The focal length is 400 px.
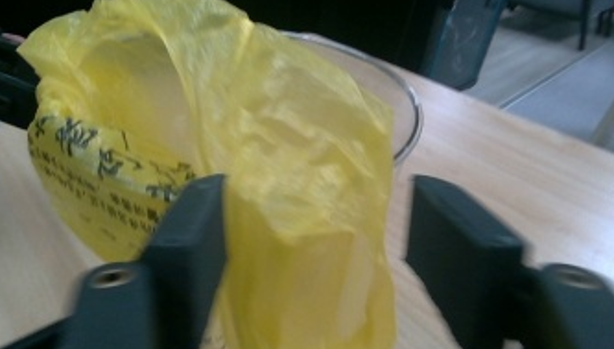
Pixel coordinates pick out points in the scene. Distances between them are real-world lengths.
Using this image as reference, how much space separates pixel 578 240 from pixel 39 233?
0.455 m

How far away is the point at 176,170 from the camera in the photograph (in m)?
0.125

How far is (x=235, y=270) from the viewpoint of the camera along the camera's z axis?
0.100 m

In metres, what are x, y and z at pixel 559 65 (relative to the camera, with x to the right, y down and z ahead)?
(1.558, -0.672, 2.561)

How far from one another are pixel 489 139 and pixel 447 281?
0.447 metres

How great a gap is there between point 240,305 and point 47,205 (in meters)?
0.320

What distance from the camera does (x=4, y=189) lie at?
1.152 feet

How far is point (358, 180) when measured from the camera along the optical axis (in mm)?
122

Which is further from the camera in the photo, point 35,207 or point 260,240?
point 35,207

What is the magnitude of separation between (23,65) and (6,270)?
0.152 m

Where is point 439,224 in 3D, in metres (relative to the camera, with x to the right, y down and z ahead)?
(0.027, 0.010, 0.084)

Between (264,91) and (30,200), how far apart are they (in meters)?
0.316

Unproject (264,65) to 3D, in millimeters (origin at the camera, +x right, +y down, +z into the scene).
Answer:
(-15, -39, 143)

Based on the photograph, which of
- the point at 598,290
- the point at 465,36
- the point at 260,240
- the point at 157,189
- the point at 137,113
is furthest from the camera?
the point at 465,36

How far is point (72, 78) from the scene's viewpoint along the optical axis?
0.155 m

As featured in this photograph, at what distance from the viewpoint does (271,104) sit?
13.3 cm

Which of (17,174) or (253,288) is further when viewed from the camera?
(17,174)

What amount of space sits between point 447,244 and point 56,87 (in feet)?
0.493

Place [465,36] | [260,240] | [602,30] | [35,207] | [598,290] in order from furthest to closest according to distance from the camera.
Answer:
1. [602,30]
2. [465,36]
3. [35,207]
4. [260,240]
5. [598,290]

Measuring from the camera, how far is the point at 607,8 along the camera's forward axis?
2913 millimetres

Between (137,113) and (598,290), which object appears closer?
(598,290)

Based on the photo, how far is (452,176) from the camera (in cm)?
41.8

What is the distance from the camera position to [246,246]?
0.319 ft
